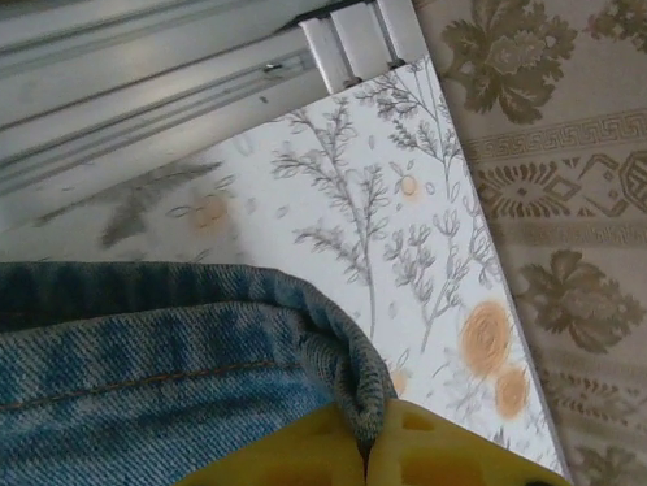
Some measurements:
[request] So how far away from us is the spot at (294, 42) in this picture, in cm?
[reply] That's 21 cm.
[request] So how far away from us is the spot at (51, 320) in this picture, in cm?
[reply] That's 16 cm.
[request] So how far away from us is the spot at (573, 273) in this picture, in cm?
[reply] That's 27 cm.
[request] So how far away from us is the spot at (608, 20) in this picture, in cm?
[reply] That's 19 cm.
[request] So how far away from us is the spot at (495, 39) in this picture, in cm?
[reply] That's 23 cm.
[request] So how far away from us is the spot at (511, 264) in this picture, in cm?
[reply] That's 30 cm.
